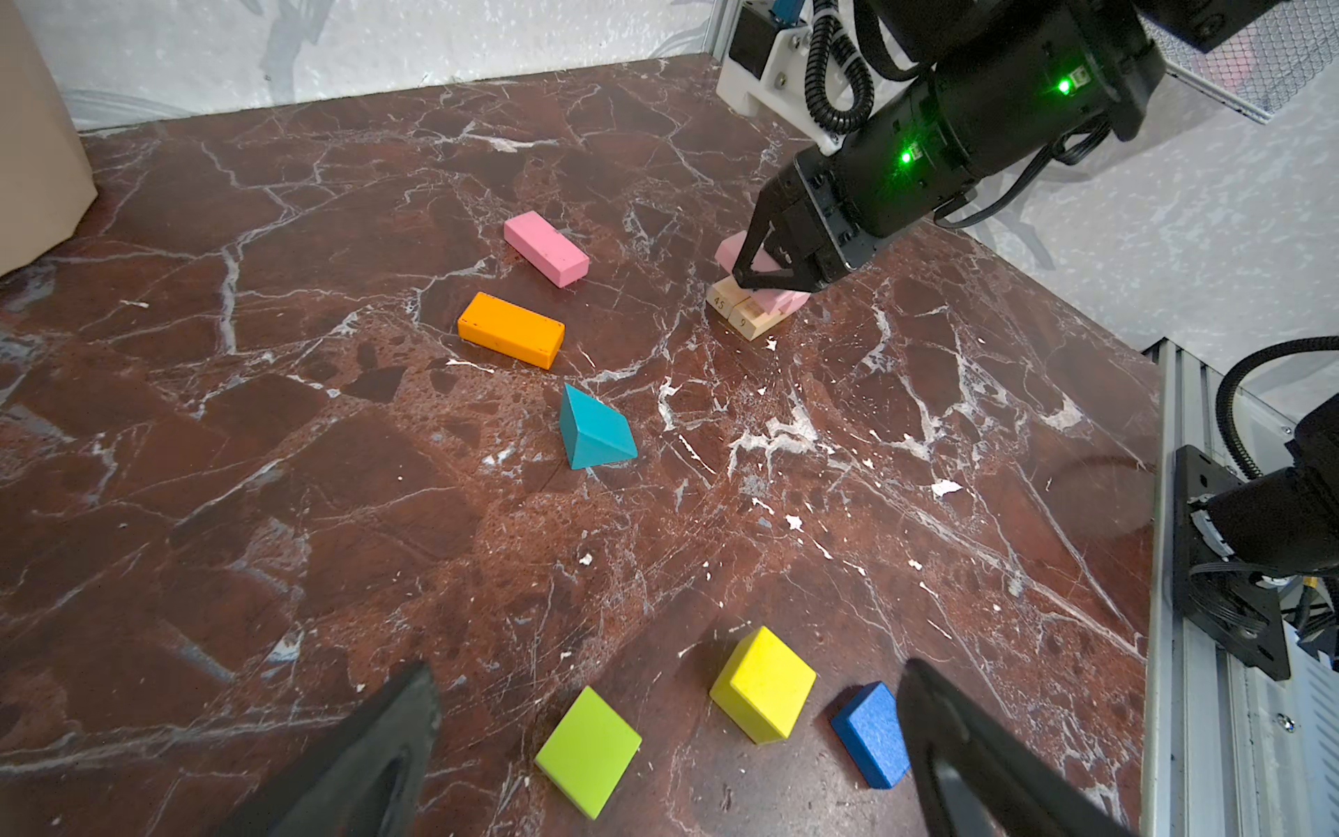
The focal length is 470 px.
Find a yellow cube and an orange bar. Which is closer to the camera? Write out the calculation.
Yellow cube: at (760, 692), depth ≈ 19.7 cm
Orange bar: at (495, 323), depth ≈ 28.9 cm
Comparison: 19.7 < 28.9
Closer to the camera: yellow cube
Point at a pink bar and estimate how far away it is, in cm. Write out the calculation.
Position in the image: (560, 259)
Endpoints: (511, 218), (580, 277)
Span in the image = sqrt((580 - 511)^2 + (277 - 218)^2) = 91 px
True span ≈ 6.6 cm
Distance from the camera = focal length * true span / span in the image = 470 * 6.6 / 91 = 34.1 cm
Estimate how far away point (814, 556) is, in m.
0.28
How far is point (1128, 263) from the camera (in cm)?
56.8
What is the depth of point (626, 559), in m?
0.24
